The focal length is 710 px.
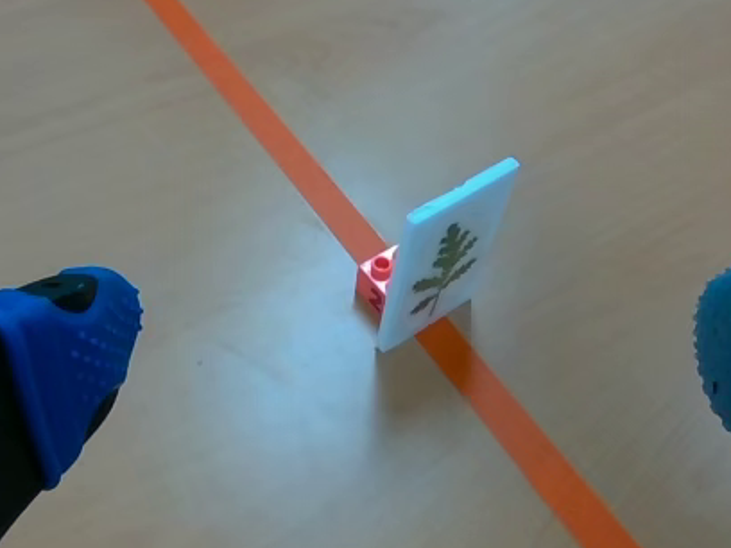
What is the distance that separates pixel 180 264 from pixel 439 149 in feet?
0.51

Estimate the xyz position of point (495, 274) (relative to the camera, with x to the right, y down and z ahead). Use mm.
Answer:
(64, 0, 350)

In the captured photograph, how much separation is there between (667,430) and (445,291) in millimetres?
116

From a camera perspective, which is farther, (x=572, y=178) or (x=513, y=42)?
(x=513, y=42)

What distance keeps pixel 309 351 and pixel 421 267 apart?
0.07 meters

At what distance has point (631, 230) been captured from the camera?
373mm

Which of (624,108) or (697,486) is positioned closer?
(697,486)

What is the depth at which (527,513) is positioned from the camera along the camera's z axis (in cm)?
28.6

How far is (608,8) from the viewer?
481 millimetres

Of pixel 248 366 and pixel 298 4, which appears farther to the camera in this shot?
pixel 298 4

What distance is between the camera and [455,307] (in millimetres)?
337

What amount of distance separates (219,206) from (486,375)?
0.16 m

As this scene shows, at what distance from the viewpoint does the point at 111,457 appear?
0.934 feet

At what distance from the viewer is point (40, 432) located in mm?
90

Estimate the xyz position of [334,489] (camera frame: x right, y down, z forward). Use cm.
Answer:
(-1.3, 8.7, 28.5)

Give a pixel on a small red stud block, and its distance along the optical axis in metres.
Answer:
[371,276], 0.324 metres

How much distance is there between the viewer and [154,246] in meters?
0.34

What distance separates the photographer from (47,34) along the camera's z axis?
422 mm
